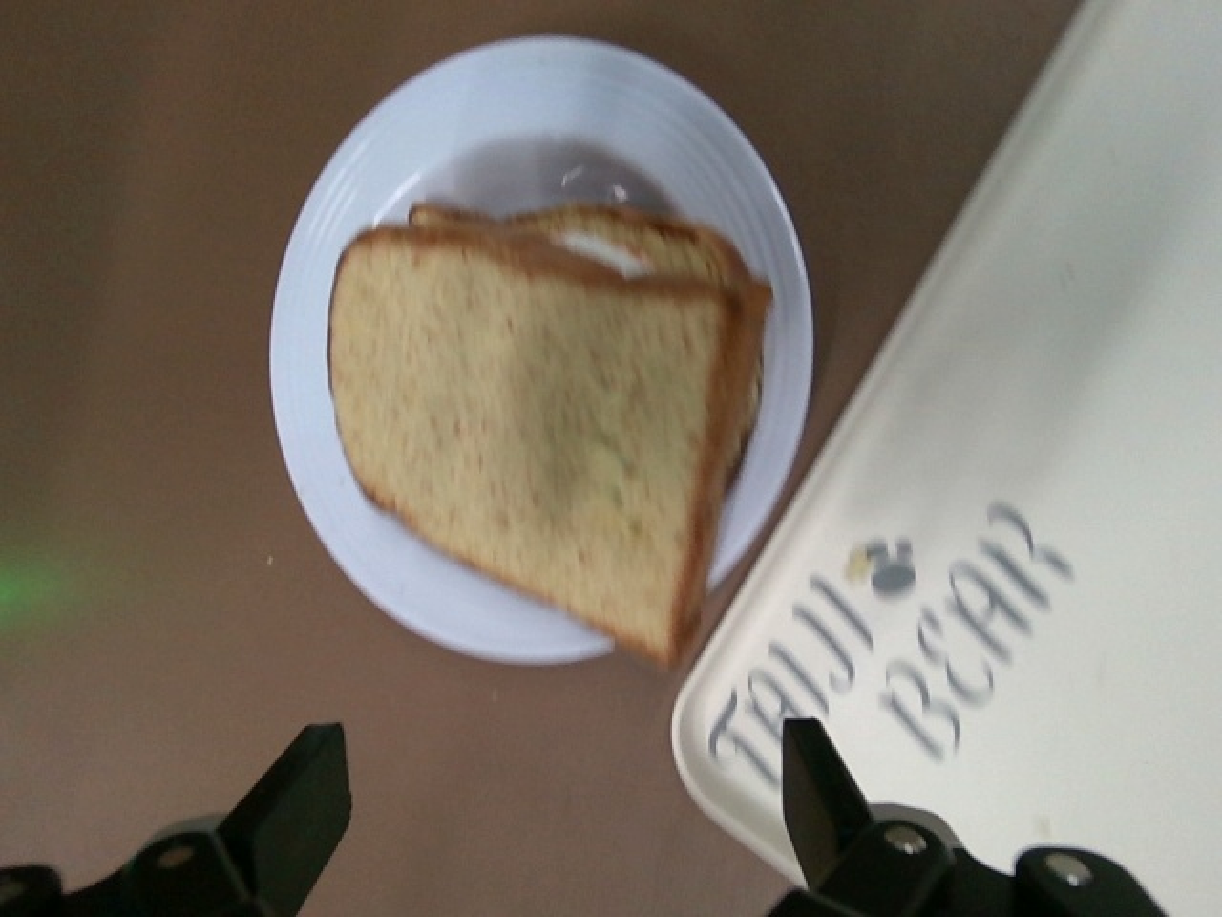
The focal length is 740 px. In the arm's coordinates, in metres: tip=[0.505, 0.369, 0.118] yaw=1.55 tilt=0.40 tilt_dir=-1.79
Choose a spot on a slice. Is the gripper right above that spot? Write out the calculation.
Slice: pixel (541, 405)
Going straight down, the gripper lands at: (657, 652)
Error right in the picture: about -0.032 m
Error up in the picture: about 0.074 m
Picture right, in the arm's axes = (cos(yaw), sin(yaw)) = (cos(1.55), sin(1.55)) = (0.021, 1.000)
Picture up, in the arm's axes = (-sin(yaw), cos(yaw)) = (-1.000, 0.021)
Move = error right * picture right + error up * picture up = -0.032 * (0.021, 1.000) + 0.074 * (-1.000, 0.021) = (-0.075, -0.030) m
New position = tip + move = (0.505, 0.369) + (-0.075, -0.030) = (0.430, 0.339) m
Distance to move = sqrt((-0.075)^2 + (-0.030)^2) = 0.081 m
Lined up (within 0.02 m)? 0.081 >= 0.02, so no
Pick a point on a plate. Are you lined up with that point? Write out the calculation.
Plate: pixel (524, 123)
Going straight down, the gripper lands at: (657, 652)
Error right in the picture: about -0.060 m
Error up in the picture: about 0.178 m
Picture right, in the arm's axes = (cos(yaw), sin(yaw)) = (cos(1.55), sin(1.55)) = (0.021, 1.000)
Picture up, in the arm's axes = (-sin(yaw), cos(yaw)) = (-1.000, 0.021)
Move = error right * picture right + error up * picture up = -0.060 * (0.021, 1.000) + 0.178 * (-1.000, 0.021) = (-0.179, -0.056) m
New position = tip + move = (0.505, 0.369) + (-0.179, -0.056) = (0.326, 0.313) m
Distance to move = sqrt((-0.179)^2 + (-0.056)^2) = 0.188 m
Lined up (within 0.02 m)? 0.188 >= 0.02, so no
